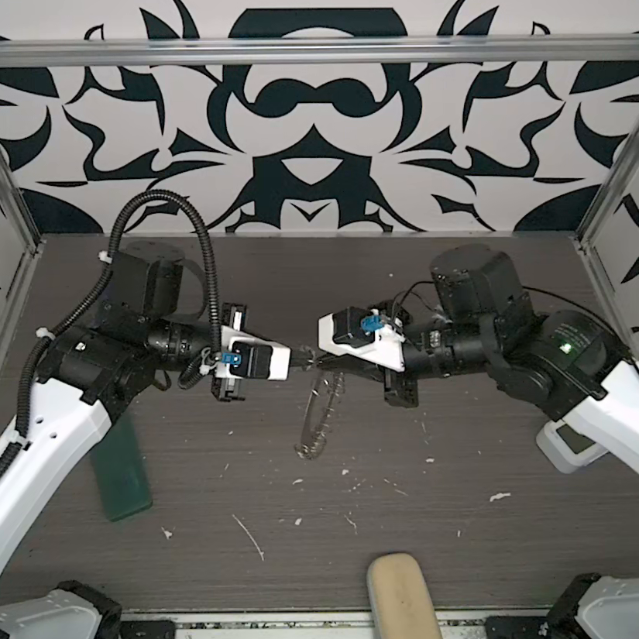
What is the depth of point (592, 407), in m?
0.46
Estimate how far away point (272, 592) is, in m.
0.81
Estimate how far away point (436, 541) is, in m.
0.85
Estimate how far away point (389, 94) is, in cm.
103.5
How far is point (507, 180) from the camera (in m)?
1.18
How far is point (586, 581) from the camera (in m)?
0.68
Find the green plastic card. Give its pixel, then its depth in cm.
(124, 479), 88.1 cm
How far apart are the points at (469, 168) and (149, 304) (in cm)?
81.6
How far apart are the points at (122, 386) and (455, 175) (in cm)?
88.2
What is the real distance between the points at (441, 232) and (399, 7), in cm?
49.8
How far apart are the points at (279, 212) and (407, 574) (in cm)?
72.5
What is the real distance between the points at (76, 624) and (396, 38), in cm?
91.6
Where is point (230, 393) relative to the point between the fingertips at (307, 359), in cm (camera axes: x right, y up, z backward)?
-8.0, -2.7, 5.5
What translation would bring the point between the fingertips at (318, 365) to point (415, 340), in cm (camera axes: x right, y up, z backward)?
8.9, 3.4, 8.2
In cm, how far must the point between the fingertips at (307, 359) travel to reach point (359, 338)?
13.4
